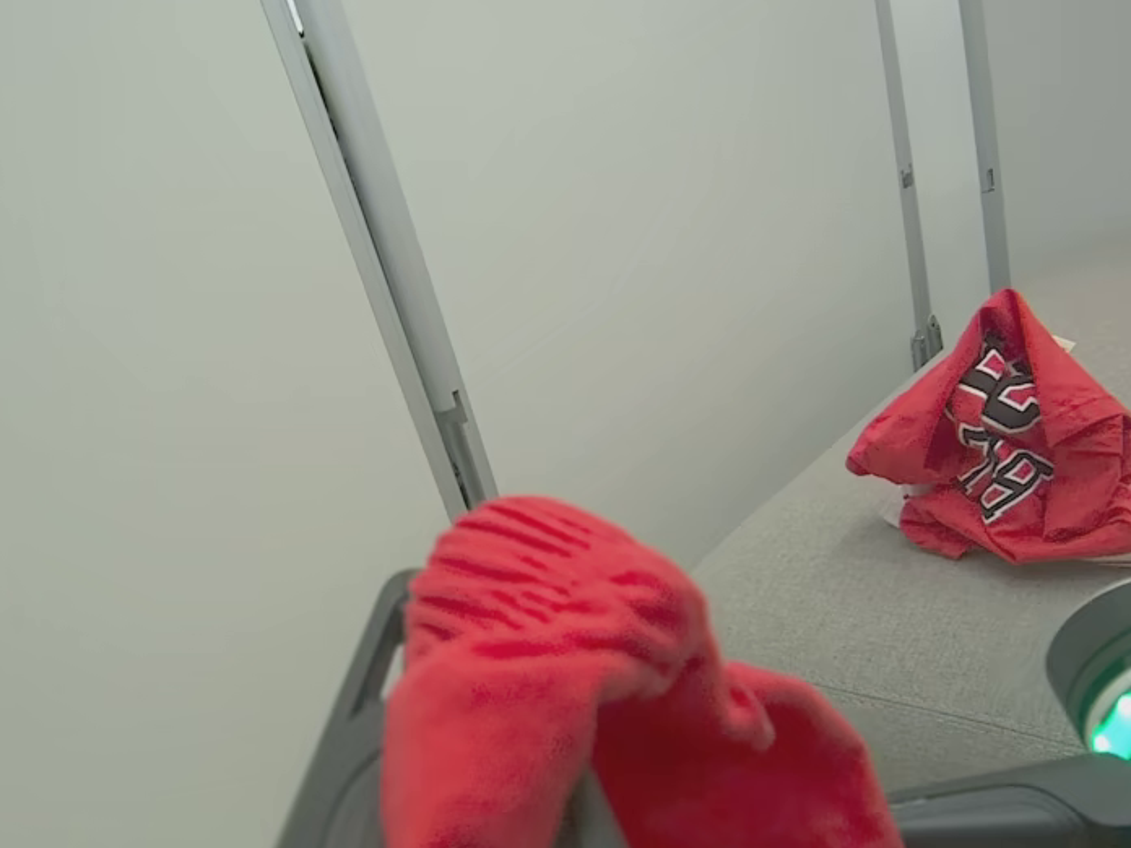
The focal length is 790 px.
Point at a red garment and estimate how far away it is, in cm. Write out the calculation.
Location: (1013, 441)
Edges: (920, 379), (1125, 554)
Size in the image = √((1125 − 920)² + (554 − 379)²) = 270 px
Real size ≈ 14.8 cm
Distance from the camera = focal length × real size ÷ size in the image = 790 × 14.8 ÷ 270 = 43.3 cm
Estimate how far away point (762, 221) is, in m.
1.125
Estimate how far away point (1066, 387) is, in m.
0.440
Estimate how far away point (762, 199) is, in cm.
111.9
